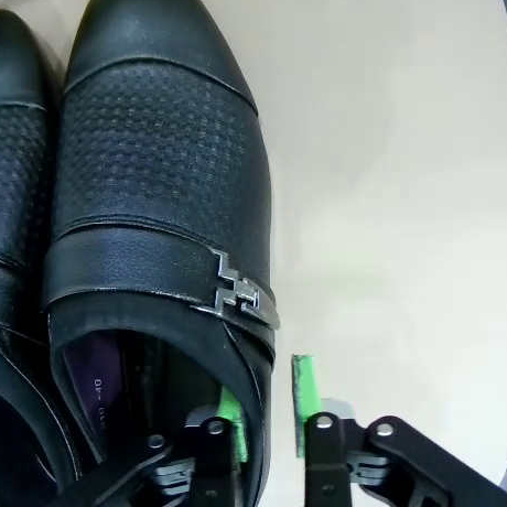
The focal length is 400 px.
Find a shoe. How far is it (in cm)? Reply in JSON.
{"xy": [159, 303], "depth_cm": 11.3}
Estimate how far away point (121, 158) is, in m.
0.134
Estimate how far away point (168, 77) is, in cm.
14.5
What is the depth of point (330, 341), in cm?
20.8
